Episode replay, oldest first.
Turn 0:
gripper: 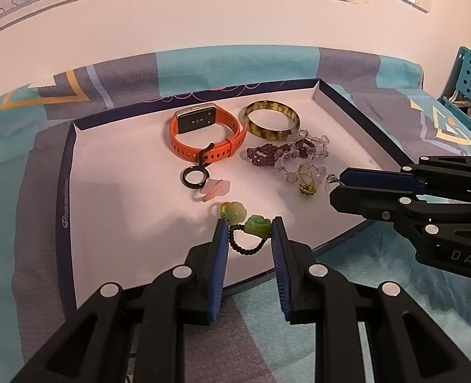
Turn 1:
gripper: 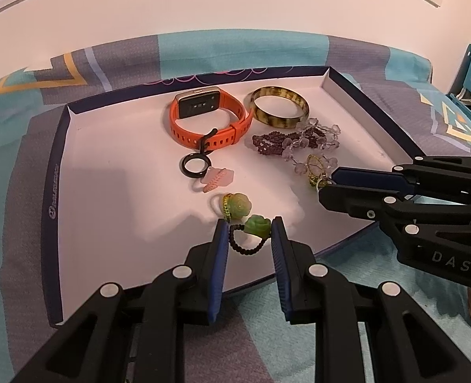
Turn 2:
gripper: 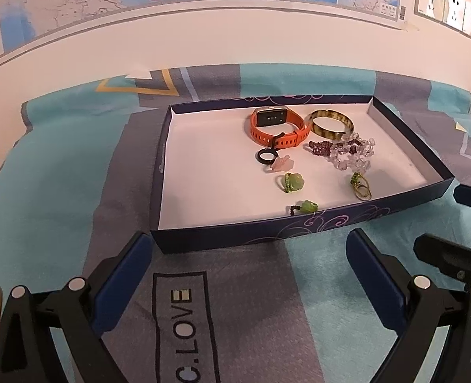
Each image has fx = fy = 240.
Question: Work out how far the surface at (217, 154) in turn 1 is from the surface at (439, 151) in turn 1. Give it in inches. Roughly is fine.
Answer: 11

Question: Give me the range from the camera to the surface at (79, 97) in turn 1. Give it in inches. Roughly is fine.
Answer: 10

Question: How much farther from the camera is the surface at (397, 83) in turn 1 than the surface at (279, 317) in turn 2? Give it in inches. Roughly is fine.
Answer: 7

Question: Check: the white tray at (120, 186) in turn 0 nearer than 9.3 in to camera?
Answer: Yep

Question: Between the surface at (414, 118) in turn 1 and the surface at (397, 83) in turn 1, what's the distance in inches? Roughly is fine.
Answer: 5

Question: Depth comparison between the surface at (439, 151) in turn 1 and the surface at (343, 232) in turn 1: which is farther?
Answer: surface at (439, 151) in turn 1

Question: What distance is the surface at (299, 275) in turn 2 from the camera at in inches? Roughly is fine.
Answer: 7

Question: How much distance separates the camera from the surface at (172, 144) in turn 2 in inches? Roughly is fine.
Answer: 11

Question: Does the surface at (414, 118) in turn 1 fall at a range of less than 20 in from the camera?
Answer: Yep

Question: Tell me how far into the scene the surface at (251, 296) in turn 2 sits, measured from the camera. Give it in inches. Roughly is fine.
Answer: 6

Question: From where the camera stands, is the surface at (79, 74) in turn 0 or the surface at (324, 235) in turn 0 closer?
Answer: surface at (324, 235) in turn 0

